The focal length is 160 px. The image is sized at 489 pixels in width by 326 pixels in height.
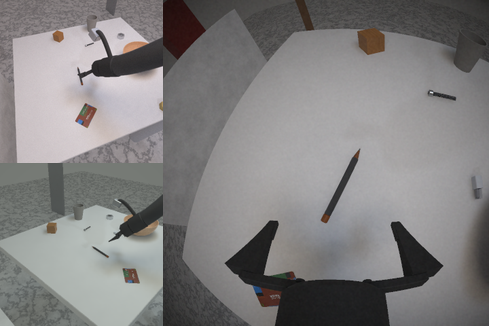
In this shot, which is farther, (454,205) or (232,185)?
(232,185)

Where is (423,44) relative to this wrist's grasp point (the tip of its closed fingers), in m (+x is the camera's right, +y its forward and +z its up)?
(0.240, 0.162, 0.352)

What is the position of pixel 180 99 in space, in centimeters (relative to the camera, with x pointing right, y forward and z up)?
(-43.6, 33.2, 18.9)

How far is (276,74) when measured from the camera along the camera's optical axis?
0.346 metres

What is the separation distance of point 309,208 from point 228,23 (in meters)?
0.654

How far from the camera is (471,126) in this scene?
202 mm

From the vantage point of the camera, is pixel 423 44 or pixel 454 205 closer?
pixel 454 205

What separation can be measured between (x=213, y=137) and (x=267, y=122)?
0.357 m

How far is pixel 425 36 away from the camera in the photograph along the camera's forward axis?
1384 mm

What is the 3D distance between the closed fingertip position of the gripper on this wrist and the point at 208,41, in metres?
0.621

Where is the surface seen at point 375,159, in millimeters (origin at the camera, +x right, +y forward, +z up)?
(71, 225, 5)

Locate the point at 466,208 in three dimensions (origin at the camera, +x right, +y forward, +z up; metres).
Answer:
(0.200, 0.169, -0.065)

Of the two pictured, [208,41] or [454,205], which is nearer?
[454,205]

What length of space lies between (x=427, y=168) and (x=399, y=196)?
58 mm

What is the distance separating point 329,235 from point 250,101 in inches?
12.67

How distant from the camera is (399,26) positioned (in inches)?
60.31

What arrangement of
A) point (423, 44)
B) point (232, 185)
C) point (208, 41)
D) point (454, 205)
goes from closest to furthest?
1. point (454, 205)
2. point (232, 185)
3. point (423, 44)
4. point (208, 41)

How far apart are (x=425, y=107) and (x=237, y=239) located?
15.31 inches

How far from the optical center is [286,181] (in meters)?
0.245

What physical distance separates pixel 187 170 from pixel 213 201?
288 mm

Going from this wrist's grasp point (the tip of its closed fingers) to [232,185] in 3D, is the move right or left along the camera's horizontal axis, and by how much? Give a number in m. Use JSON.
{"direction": "left", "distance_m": 0.180}

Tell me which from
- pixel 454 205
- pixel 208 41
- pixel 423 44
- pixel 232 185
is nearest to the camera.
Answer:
pixel 454 205

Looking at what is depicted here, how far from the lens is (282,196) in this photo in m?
0.239

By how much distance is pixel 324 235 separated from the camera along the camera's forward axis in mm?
207

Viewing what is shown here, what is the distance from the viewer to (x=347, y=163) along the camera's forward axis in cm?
23.3

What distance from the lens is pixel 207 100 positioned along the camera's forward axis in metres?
0.426
